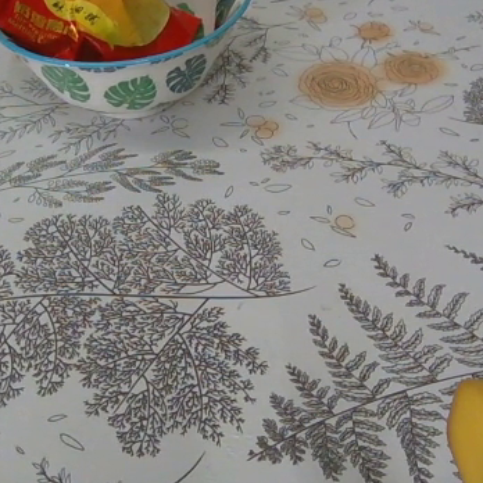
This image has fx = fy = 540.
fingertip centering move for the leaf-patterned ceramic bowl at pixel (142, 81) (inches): left by 0.5, up by 0.9
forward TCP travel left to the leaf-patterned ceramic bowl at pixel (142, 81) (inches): 6.2
